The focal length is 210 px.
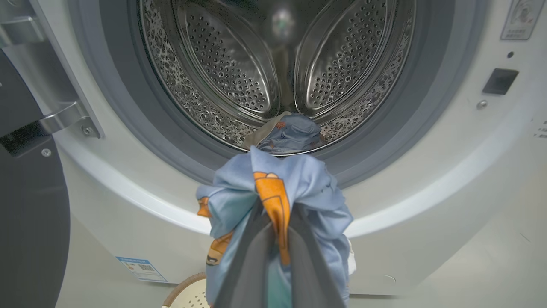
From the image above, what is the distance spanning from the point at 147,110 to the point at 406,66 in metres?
0.293

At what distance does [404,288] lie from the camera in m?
0.432

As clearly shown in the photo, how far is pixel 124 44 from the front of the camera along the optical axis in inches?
7.73

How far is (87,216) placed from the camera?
12.41 inches

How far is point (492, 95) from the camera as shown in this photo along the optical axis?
6.91 inches

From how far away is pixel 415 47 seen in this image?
21.6cm

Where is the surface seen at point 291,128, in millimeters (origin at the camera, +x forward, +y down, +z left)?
(384, -64, -33)

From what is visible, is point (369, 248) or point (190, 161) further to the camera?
point (369, 248)

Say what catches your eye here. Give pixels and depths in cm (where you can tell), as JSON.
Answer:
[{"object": "bunched light blue garment", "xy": [274, 180]}, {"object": "grey gasket", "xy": [127, 119], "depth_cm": 21.9}, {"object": "washing machine door", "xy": [29, 222]}, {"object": "drum", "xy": [273, 64], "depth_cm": 52.0}]

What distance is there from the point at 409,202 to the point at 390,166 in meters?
0.071

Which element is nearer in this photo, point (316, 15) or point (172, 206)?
point (172, 206)

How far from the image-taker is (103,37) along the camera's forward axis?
17.1 cm

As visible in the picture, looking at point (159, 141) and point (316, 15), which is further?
point (316, 15)

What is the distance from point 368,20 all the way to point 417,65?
33.2cm

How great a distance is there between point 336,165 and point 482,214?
0.668ft

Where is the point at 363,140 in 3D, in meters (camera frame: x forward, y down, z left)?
(0.271, -0.029, -0.115)

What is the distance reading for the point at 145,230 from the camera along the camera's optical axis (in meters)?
0.327

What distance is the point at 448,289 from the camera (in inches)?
20.46
